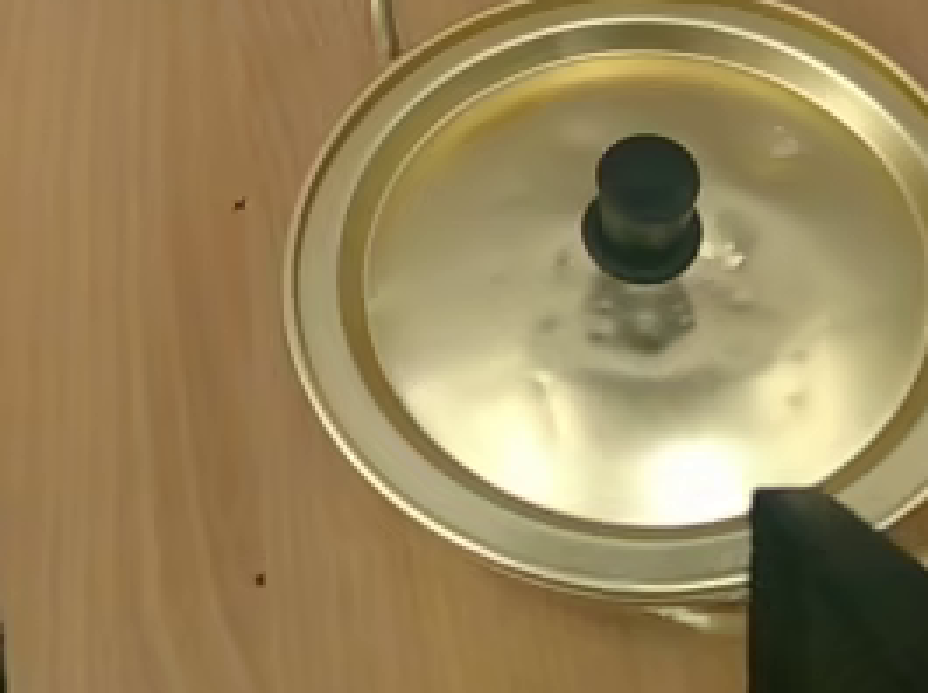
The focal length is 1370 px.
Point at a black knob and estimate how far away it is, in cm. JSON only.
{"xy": [642, 222], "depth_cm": 29.7}
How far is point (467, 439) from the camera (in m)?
0.297
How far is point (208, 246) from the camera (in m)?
0.414
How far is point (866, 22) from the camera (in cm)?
45.5
